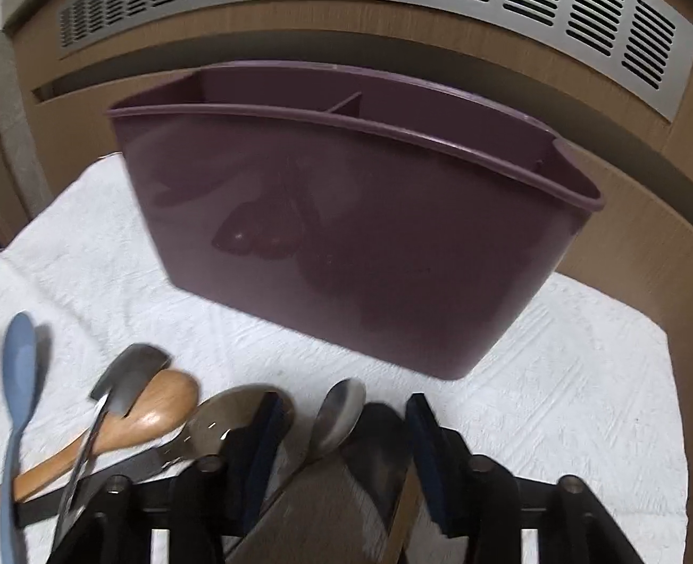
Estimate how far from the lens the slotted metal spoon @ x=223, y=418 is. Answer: The z-distance from the camera to the slotted metal spoon @ x=223, y=418 is 11.9 centimeters.
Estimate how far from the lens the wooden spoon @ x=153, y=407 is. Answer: The z-distance from the camera to the wooden spoon @ x=153, y=407 is 11.1 centimeters.
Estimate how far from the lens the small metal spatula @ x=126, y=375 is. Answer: The z-distance from the camera to the small metal spatula @ x=126, y=375 is 12.0 centimeters.
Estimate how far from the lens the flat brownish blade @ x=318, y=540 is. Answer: The z-distance from the camera to the flat brownish blade @ x=318, y=540 is 9.0 centimeters.
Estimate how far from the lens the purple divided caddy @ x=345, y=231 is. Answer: The z-distance from the camera to the purple divided caddy @ x=345, y=231 is 10.4 centimeters.
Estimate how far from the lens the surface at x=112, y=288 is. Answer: The z-distance from the camera to the surface at x=112, y=288 is 16.0 centimeters.
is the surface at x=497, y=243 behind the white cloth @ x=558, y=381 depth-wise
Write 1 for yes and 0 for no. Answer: 0
